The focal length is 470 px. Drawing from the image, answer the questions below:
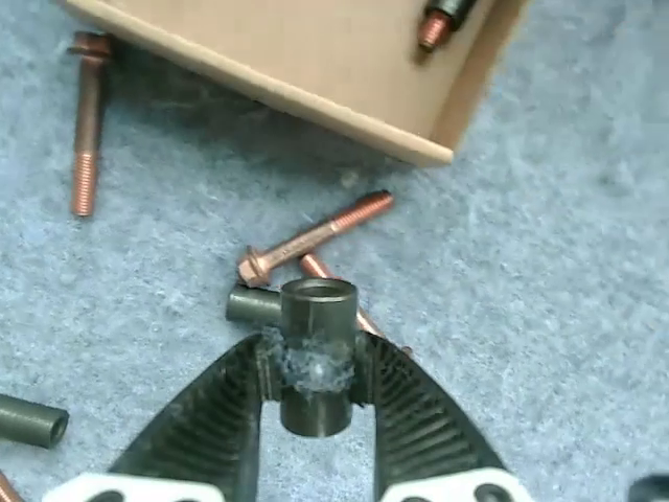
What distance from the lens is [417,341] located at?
227 mm

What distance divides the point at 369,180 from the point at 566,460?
0.173 metres

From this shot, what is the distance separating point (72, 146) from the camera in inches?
8.17

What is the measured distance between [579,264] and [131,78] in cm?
21.9

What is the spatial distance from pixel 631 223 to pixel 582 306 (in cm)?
4.5

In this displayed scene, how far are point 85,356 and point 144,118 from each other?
0.114 meters

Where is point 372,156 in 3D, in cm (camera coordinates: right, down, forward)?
(1.2, -4.3, 21.2)

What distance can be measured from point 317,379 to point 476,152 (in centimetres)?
14.5

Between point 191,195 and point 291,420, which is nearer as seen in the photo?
point 291,420

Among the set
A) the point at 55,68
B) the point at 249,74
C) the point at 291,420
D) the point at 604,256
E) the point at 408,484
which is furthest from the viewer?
the point at 604,256

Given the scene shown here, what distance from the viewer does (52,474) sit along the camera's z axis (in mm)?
232

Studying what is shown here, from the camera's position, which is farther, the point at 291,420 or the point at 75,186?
the point at 75,186

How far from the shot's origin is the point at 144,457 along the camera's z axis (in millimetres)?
79

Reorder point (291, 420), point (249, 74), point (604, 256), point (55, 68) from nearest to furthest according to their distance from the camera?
point (291, 420) → point (249, 74) → point (55, 68) → point (604, 256)

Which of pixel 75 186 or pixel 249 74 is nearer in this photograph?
pixel 249 74

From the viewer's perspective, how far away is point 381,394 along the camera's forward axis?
4.03 inches

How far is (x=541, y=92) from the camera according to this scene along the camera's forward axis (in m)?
0.211

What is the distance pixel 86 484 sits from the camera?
71 mm

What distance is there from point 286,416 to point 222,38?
161 millimetres

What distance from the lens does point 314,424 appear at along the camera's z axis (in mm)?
110

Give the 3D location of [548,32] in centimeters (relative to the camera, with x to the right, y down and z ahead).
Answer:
(8.8, -9.5, 20.7)

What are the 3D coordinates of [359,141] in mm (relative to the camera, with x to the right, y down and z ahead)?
(6, -49, 210)

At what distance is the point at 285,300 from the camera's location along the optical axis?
0.109 m
